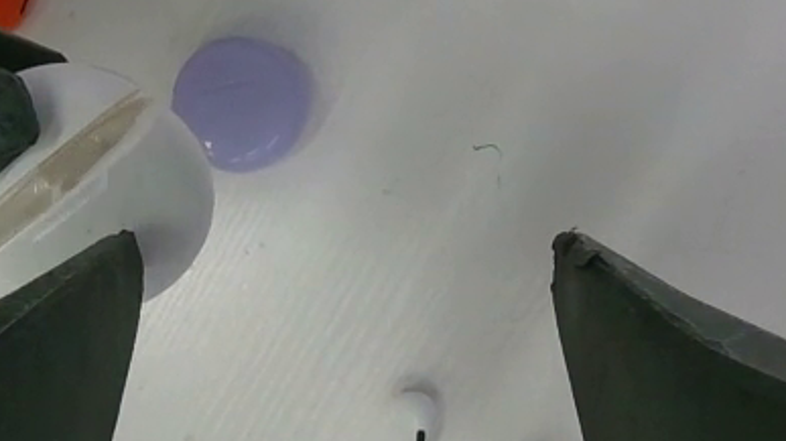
### Which horizontal direction does the purple disc take toward the white earbud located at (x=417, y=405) in this image, right or left?
right

### Determine whether a 8.2 inches forward translation of the gripper moves the fingertips beyond the point level with the purple disc.
yes

### Moving the purple disc toward the white earbud: up or down, as seen in the picture?
down

